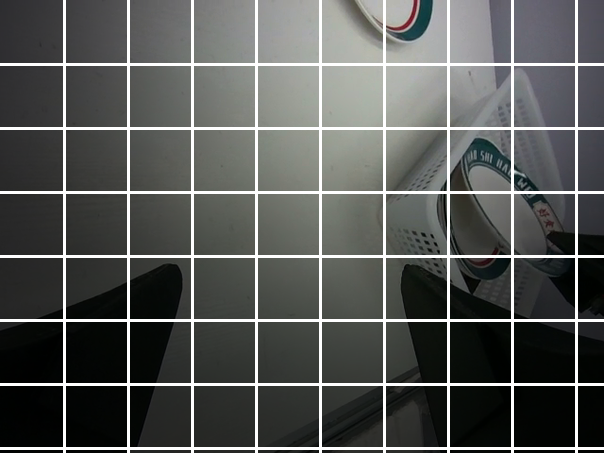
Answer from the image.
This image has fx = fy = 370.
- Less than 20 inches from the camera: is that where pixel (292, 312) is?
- Yes.
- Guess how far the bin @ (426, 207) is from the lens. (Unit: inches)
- About 14.2 inches.
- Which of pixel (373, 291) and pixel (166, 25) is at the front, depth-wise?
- Pixel (166, 25).
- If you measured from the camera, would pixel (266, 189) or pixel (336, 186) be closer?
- Pixel (266, 189).
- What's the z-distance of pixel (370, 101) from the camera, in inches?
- About 18.0 inches.
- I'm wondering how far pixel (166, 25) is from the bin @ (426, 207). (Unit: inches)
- About 11.0 inches.
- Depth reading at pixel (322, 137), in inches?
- About 15.9 inches.
